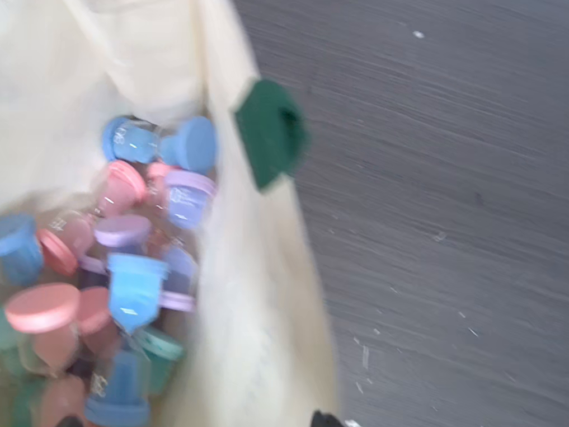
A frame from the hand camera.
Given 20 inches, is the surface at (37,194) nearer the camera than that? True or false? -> True
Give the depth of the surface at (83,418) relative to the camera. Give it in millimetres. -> Around 217 millimetres.
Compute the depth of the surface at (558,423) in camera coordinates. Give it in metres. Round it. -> It's 0.40 metres away.
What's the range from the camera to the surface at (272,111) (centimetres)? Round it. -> 15 centimetres.
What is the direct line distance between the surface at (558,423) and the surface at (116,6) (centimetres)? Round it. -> Around 48 centimetres, point to point.
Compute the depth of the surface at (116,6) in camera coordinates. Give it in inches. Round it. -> Roughly 7 inches from the viewpoint.
